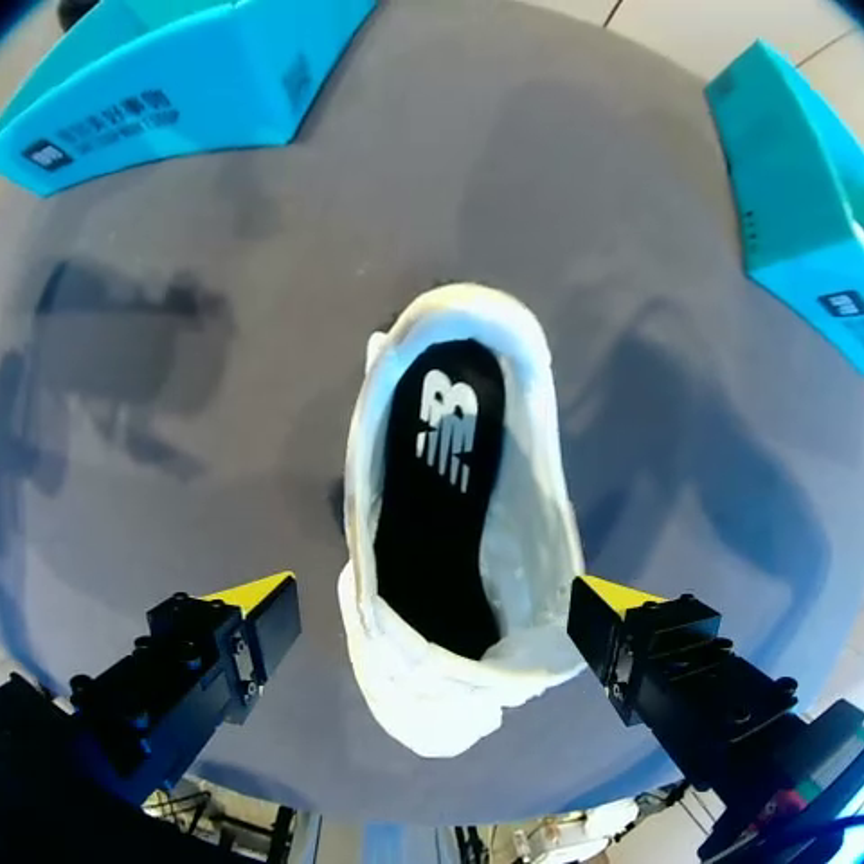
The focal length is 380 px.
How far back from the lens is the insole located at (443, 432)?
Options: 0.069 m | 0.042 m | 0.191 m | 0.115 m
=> 0.191 m
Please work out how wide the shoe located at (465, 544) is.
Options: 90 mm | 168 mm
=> 90 mm
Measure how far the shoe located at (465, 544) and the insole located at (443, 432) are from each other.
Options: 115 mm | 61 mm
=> 61 mm
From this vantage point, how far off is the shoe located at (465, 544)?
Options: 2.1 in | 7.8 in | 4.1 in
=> 7.8 in
